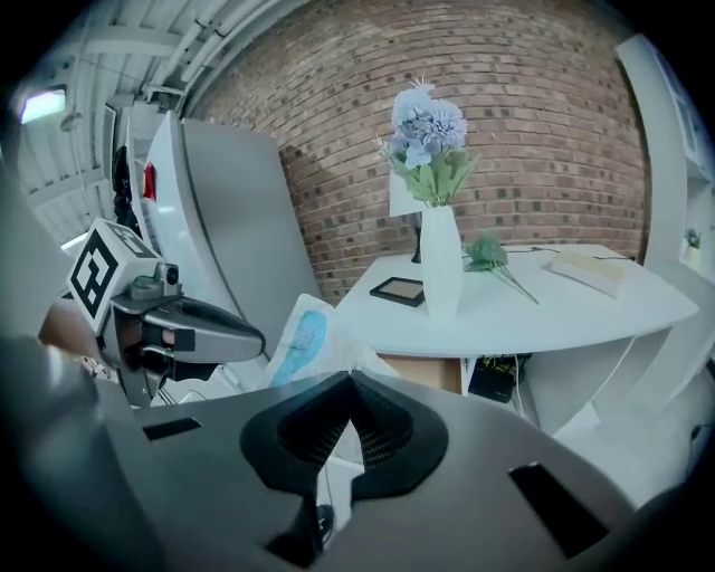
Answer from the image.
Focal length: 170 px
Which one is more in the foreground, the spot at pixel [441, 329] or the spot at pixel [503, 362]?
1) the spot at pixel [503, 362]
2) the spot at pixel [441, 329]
2)
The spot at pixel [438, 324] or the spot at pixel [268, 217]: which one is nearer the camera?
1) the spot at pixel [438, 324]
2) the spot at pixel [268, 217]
1)
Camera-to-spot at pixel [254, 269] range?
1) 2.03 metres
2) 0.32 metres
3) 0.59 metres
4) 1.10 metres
3)
